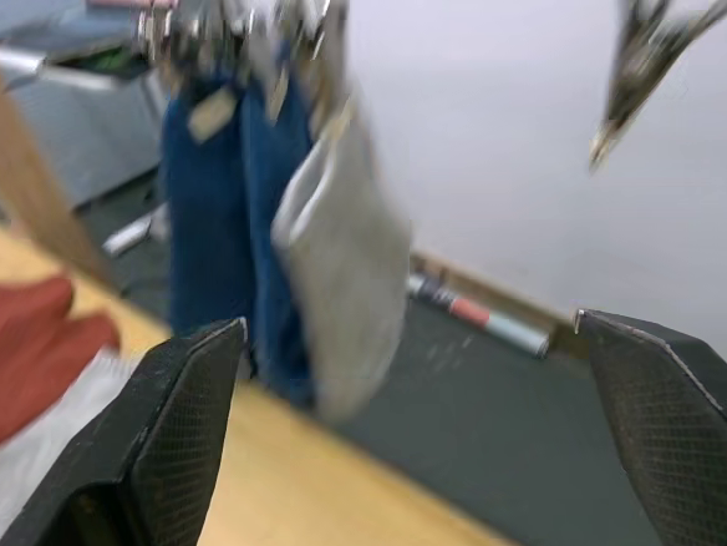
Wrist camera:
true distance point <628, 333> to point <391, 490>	239 millimetres.
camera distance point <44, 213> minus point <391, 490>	168 millimetres.
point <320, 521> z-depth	278 millimetres.
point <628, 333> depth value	86 millimetres.
